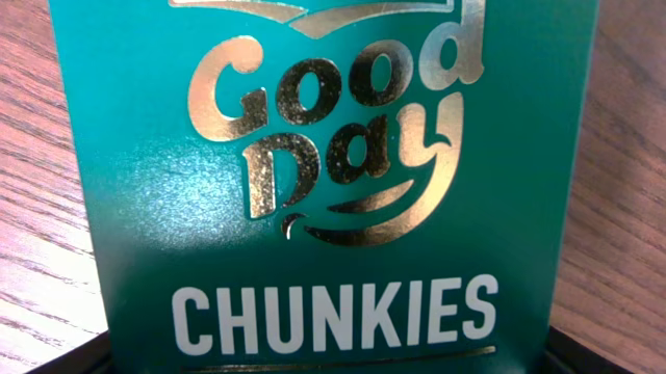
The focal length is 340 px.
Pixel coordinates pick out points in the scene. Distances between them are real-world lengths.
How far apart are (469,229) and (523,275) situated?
0.046ft

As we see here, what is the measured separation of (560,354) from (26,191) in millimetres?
129

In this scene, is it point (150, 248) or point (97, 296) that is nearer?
point (150, 248)

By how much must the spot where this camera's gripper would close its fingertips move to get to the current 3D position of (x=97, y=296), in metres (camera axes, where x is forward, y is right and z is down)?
(0.001, -0.068, -0.002)

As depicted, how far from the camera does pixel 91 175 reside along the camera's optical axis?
0.179 ft

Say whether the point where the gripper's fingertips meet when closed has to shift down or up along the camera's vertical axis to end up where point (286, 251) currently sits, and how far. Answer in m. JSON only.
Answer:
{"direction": "up", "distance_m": 0.023}

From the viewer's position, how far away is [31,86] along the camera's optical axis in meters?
0.083

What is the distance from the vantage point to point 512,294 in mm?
61

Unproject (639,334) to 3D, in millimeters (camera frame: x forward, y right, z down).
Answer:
(117, 106, 51)

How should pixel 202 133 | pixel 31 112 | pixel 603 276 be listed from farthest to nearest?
pixel 603 276, pixel 31 112, pixel 202 133

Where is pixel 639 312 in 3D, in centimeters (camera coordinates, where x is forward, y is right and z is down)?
(11.5, 10.4, 4.3)

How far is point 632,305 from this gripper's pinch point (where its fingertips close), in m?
0.104

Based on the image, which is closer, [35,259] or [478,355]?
[478,355]

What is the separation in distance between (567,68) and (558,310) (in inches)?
3.56

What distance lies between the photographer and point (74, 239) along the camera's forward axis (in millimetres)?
92

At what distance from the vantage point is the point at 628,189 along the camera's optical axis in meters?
0.104

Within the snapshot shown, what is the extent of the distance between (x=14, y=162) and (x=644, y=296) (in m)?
0.195

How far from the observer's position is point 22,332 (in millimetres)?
97

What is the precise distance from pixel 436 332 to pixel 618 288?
0.093m

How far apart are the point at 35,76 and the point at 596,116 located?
152 millimetres

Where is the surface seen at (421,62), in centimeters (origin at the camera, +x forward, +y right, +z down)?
(5.4, 1.4, -2.0)

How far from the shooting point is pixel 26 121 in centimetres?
8.5

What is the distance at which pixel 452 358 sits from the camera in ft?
0.202

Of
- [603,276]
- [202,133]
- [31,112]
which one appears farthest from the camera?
[603,276]

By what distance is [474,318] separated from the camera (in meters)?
0.061

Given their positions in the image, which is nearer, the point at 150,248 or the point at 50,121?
the point at 150,248

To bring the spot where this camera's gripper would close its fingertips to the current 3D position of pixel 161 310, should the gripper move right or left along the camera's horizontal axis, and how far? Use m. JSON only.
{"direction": "left", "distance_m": 0.029}
